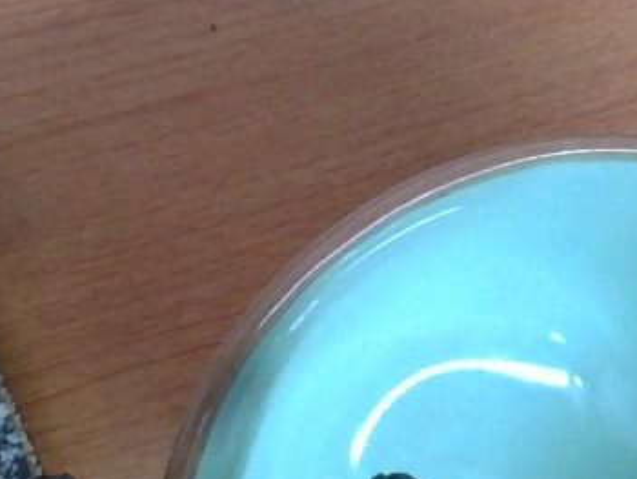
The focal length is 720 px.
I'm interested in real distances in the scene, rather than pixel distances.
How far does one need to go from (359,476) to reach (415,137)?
71 millimetres

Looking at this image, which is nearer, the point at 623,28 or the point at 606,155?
the point at 606,155

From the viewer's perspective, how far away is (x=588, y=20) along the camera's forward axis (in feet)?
0.543

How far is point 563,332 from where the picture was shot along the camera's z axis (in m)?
0.136

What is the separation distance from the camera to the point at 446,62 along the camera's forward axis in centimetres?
15.9

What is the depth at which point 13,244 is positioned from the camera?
14.1 cm

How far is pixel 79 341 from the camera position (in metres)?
0.145

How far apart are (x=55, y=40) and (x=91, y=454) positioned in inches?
3.44

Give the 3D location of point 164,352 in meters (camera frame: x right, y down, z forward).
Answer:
(-0.033, 0.024, 0.149)

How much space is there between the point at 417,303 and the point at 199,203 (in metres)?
0.051

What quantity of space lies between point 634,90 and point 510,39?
0.031m

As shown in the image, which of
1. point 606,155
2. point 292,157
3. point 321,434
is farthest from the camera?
point 292,157

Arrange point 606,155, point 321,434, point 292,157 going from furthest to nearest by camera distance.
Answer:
point 292,157, point 321,434, point 606,155

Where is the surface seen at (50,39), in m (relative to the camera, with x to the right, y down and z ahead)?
(-0.055, -0.041, 0.141)

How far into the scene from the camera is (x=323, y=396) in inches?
5.07

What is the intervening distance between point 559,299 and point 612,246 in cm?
1.5

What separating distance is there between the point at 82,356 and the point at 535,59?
117 millimetres

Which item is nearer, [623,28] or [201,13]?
[201,13]

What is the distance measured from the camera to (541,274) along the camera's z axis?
12.7 centimetres

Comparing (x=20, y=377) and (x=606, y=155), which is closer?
(x=606, y=155)

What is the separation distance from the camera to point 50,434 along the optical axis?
14.4cm

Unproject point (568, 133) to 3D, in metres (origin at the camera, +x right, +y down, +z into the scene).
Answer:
(0.054, -0.023, 0.166)

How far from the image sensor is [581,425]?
0.143m
